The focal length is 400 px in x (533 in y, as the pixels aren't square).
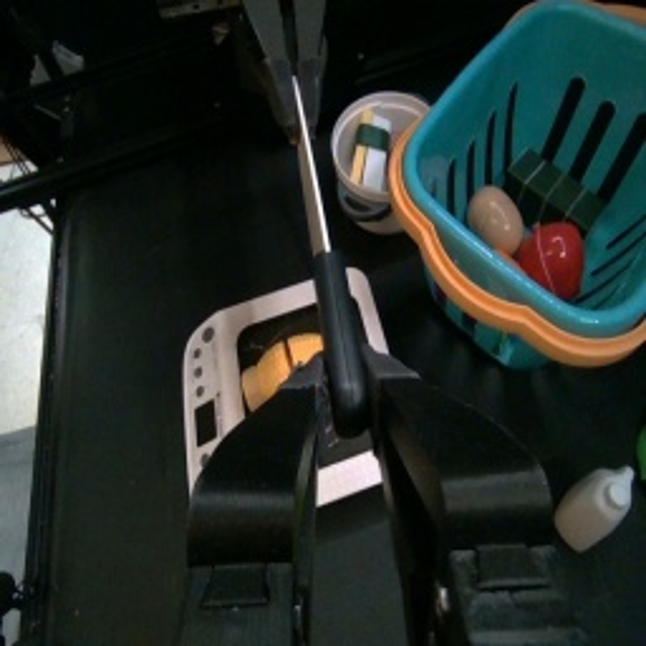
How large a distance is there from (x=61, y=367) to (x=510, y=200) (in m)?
0.447

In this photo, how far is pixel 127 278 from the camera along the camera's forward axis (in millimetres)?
423

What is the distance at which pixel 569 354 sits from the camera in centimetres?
22.7

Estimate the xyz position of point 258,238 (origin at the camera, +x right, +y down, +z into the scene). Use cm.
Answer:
(-7.2, -6.7, 42.9)

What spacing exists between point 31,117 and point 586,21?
0.722 metres

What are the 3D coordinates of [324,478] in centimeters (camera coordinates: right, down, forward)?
(-0.1, 8.8, 29.5)

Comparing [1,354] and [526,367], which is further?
[1,354]

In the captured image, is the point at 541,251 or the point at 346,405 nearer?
the point at 346,405

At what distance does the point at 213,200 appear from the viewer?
461 mm

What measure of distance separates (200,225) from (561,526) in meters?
0.399

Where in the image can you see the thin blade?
(316, 228)

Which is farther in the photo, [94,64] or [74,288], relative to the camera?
[94,64]

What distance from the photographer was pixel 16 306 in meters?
1.331

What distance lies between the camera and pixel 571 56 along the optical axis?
345mm

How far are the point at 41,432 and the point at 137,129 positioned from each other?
0.318 meters

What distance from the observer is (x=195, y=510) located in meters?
0.072

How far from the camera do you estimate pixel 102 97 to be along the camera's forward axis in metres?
0.572

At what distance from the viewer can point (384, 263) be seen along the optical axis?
0.401 m
